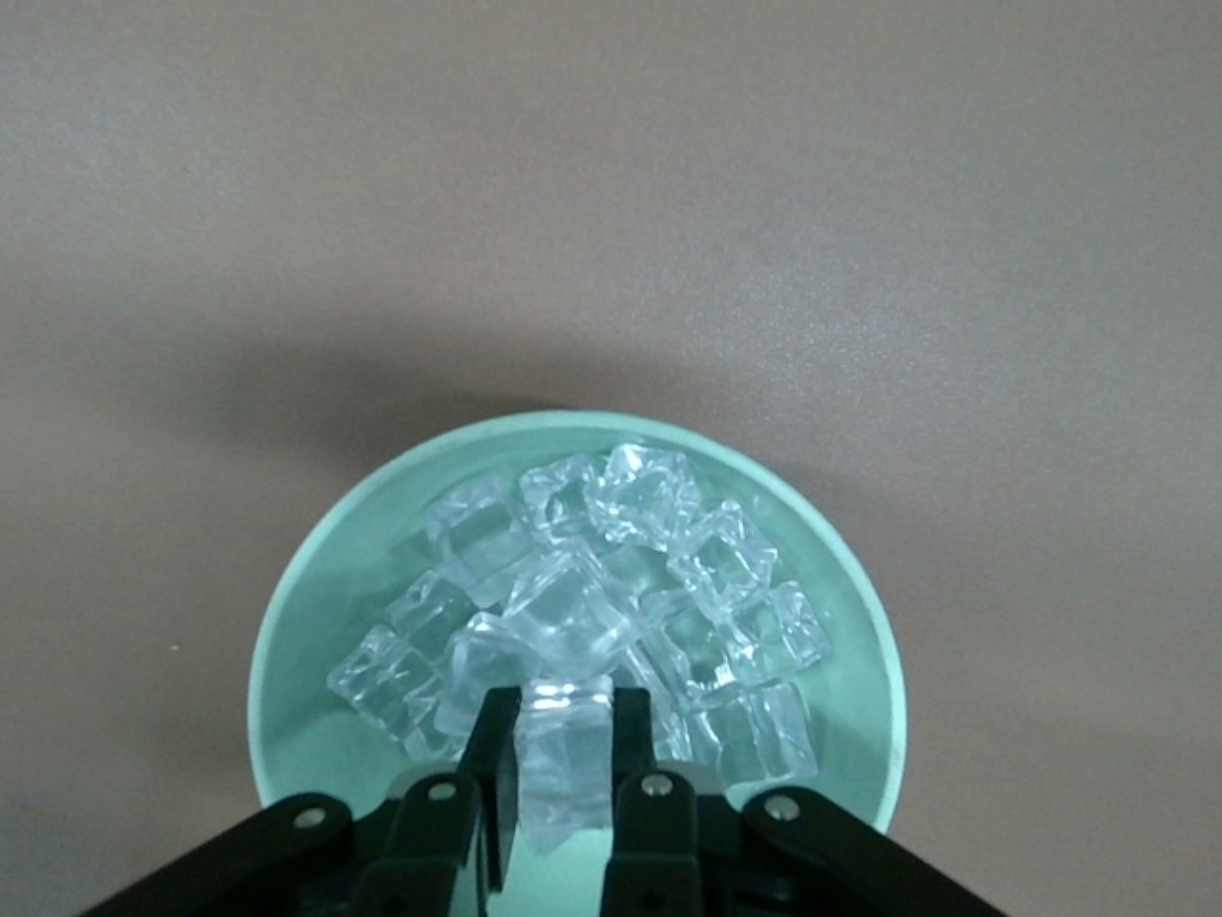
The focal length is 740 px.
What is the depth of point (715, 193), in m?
0.187
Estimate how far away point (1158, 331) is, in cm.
18.9
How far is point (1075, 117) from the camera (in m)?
0.183
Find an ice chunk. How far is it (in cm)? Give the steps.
Position in the image: (575, 616)
Edge pixels: (530, 568), (614, 659)
Size in the image = sqrt((614 - 530)^2 + (659 - 568)^2) = 124 px
True size ≈ 2.9 cm
Depth = focal length * true size / size in the image = 740 * 2.9 / 124 = 17.3 cm
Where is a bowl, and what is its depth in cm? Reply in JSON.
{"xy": [367, 549], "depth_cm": 16.7}
